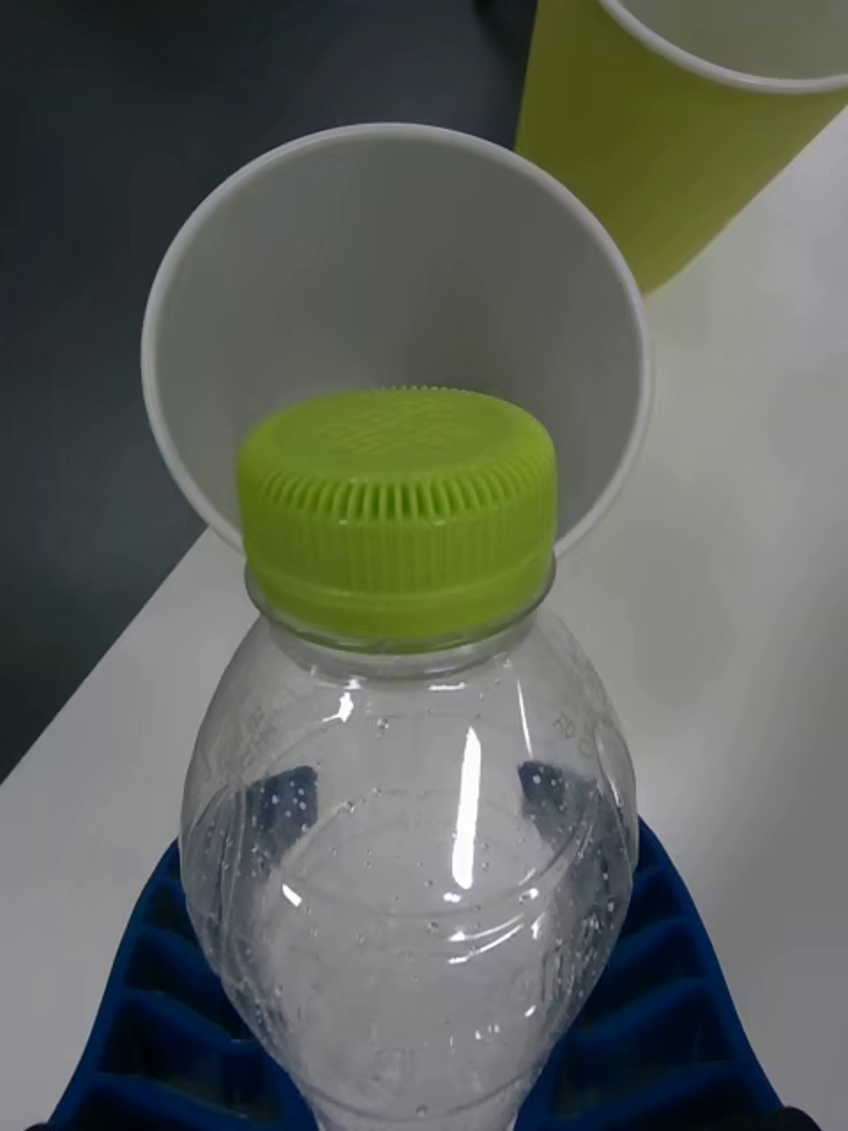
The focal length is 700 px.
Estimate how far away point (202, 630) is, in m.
0.479
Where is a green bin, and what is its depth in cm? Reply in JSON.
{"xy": [679, 151], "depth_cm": 36.7}
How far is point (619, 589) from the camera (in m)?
0.512
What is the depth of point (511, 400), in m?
0.426
